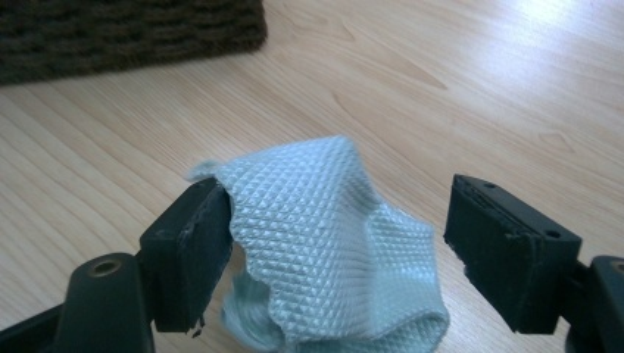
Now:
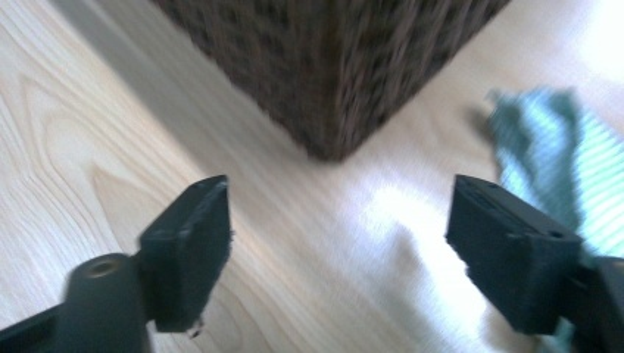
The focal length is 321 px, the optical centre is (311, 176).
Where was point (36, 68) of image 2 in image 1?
out of view
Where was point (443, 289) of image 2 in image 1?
out of view
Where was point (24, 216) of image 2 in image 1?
out of view
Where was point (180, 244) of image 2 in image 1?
on the gripper
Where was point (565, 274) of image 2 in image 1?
on the gripper
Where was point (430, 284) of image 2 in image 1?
out of view
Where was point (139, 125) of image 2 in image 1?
out of view
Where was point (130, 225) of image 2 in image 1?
out of view
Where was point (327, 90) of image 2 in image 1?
moved
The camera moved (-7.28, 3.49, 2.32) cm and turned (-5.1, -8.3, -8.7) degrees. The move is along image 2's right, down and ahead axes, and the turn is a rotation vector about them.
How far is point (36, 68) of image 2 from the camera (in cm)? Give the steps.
Match in image 1: out of view, so can't triangulate
Depth ≈ 16.6 cm
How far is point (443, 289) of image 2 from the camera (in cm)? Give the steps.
Match in image 1: out of view, so can't triangulate
Depth ≈ 12.3 cm
